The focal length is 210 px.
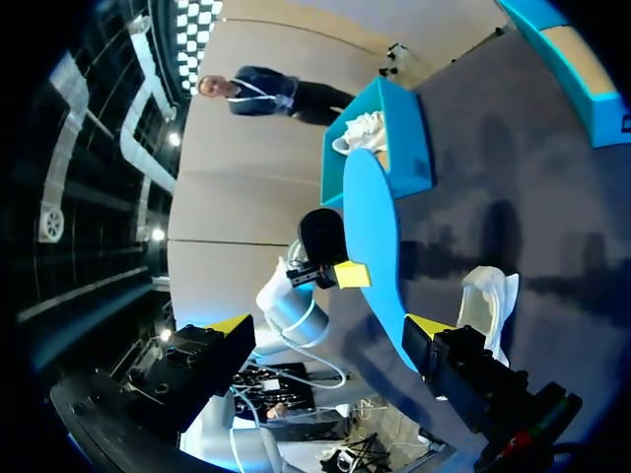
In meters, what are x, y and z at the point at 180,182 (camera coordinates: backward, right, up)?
(-1.509, -1.377, 0.552)

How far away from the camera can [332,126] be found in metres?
0.66

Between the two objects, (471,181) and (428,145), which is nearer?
(471,181)

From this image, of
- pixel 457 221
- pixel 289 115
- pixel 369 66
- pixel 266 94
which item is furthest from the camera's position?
pixel 369 66

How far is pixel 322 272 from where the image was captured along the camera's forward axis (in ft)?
0.89

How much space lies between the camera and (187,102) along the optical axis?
3567 mm

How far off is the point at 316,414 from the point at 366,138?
264.8 centimetres

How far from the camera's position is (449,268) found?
15.66 inches

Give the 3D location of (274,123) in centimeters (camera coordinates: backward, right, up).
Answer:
(-167.2, -51.4, 111.4)

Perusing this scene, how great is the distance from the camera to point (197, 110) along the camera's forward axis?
1345mm

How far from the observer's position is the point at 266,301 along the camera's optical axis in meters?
0.41

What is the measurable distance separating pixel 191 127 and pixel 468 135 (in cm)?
206.6

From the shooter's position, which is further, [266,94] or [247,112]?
[247,112]

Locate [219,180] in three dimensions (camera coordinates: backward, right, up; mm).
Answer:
(-1657, -1009, 565)

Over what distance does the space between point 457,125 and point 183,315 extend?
2.29 metres

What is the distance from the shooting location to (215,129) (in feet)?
4.88

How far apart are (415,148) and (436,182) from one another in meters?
0.10

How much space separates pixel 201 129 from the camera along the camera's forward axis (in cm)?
143.3

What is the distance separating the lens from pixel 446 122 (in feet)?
1.26

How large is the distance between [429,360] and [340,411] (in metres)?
1.97

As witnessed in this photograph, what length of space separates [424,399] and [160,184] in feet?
20.53

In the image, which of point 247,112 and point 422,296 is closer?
point 422,296

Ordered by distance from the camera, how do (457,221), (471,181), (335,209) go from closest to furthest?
1. (471,181)
2. (457,221)
3. (335,209)
